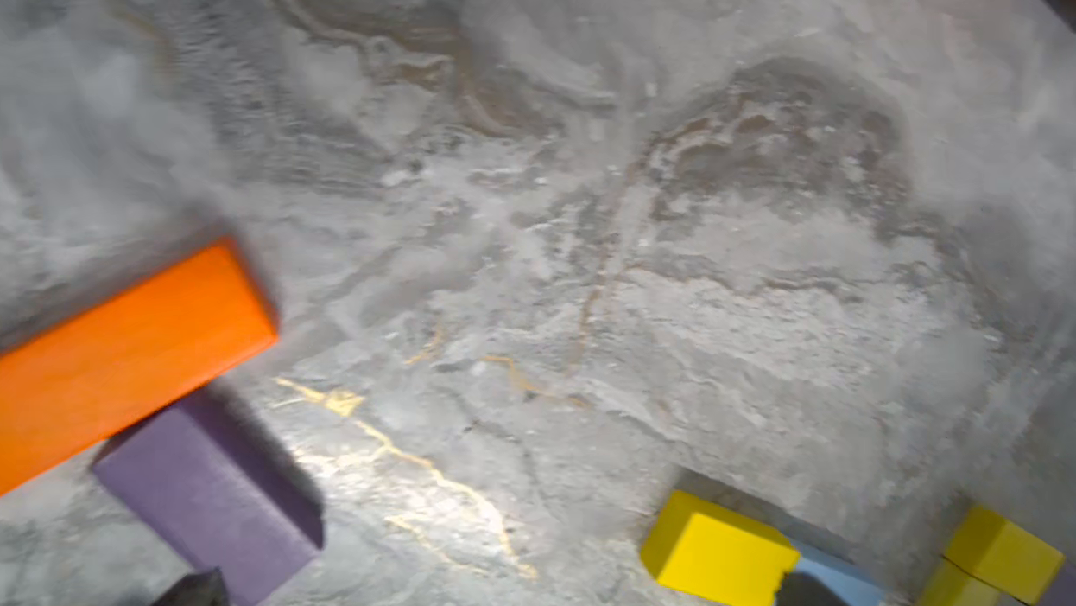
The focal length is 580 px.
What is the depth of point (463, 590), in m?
0.208
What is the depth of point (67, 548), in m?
0.167
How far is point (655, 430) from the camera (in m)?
0.215
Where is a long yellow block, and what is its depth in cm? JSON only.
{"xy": [712, 552], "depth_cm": 21.8}
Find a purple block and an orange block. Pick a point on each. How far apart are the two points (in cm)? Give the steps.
Purple block: pixel (193, 476), depth ≈ 15.7 cm
Orange block: pixel (153, 343), depth ≈ 14.7 cm
Offset across the image ≈ 3.5 cm
Depth offset = 15.7 - 14.7 = 1.0 cm
Total distance = √(offset across the image² + depth offset²) = √(3.5² + 1.0²) = 3.6 cm
